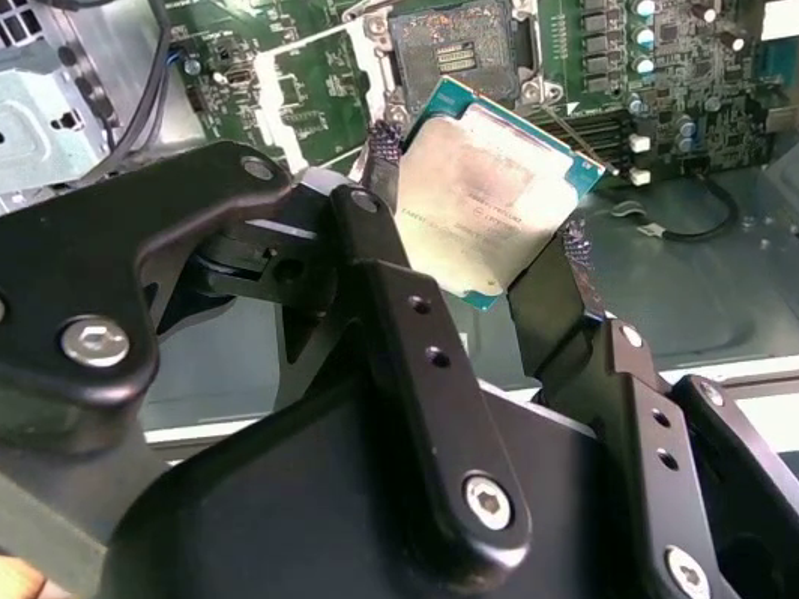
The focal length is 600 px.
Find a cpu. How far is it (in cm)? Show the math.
Position in the image: (485, 203)
Edge pixels: (403, 155), (547, 241)
Size in the image = sqrt((547 - 403)^2 + (241 - 155)^2) = 168 px
Actual size ≈ 4.1 cm
Depth = focal length * actual size / size in the image = 600 * 4.1 / 168 = 14.6 cm
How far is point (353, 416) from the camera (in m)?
0.072
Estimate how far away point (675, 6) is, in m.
0.283
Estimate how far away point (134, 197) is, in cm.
8.3
